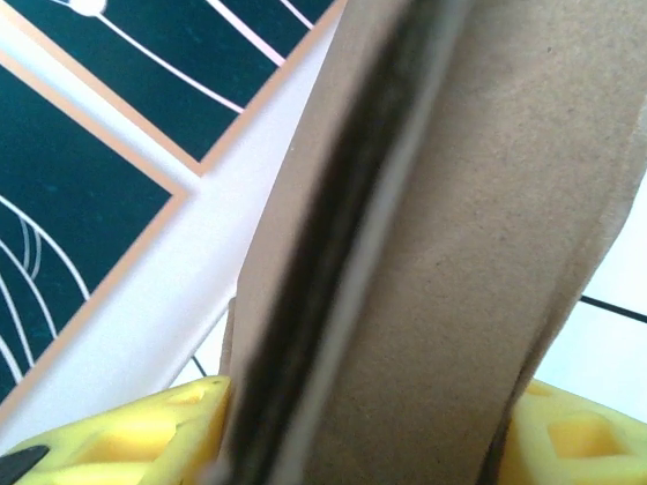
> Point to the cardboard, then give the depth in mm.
(432, 252), 68 mm
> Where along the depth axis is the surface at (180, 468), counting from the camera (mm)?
63
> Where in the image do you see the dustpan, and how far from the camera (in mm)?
No dustpan in view.
